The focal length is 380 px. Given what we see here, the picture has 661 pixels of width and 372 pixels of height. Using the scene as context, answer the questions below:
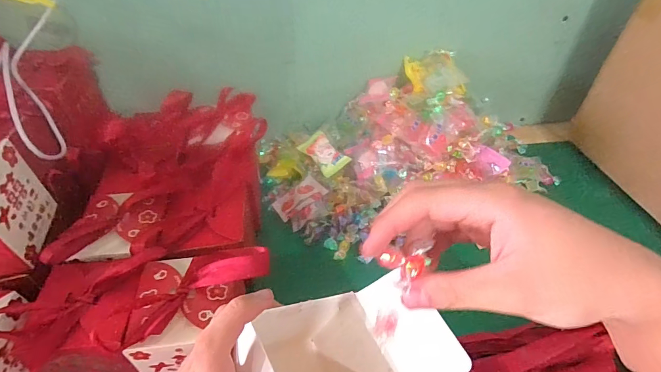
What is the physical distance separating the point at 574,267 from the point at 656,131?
42.3 cm

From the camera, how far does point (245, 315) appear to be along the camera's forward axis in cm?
21.1

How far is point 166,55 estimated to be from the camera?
50.1 centimetres

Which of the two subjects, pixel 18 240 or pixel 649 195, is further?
pixel 649 195

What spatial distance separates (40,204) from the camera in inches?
14.25

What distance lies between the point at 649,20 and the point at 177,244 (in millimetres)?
619

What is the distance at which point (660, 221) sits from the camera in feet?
1.623

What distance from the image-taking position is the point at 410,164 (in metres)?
0.491

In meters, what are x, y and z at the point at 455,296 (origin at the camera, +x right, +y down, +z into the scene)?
(0.069, 0.061, 0.208)

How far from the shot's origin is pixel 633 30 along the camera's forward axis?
0.502 metres

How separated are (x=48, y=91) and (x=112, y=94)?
9.8 centimetres

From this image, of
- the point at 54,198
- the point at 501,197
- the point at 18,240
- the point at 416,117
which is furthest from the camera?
the point at 416,117

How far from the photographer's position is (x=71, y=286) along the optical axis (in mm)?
327

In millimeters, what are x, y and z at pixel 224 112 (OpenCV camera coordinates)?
(-145, -101, 515)

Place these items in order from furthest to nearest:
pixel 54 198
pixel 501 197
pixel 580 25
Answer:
1. pixel 580 25
2. pixel 54 198
3. pixel 501 197

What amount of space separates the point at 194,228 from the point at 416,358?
23.9 cm

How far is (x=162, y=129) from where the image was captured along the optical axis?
48.2 cm

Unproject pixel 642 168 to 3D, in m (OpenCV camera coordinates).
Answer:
(0.424, -0.024, 0.512)

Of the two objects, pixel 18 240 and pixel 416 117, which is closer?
pixel 18 240

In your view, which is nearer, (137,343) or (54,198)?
(137,343)

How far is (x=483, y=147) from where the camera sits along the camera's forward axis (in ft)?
1.611

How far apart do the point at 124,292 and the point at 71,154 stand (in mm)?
204

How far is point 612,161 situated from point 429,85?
308 millimetres
